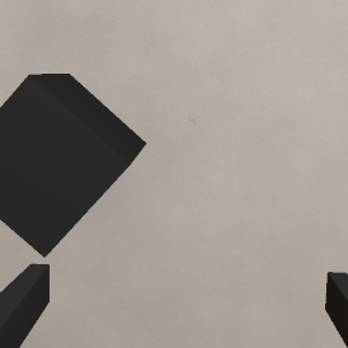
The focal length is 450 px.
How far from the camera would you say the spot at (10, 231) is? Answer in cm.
~20.2 cm
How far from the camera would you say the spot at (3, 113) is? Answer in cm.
~14.6 cm
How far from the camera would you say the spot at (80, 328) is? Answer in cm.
~21.1 cm
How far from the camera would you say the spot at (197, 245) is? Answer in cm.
~19.8 cm
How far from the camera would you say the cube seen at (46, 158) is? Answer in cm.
~14.8 cm
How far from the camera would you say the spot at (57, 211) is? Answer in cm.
~15.2 cm
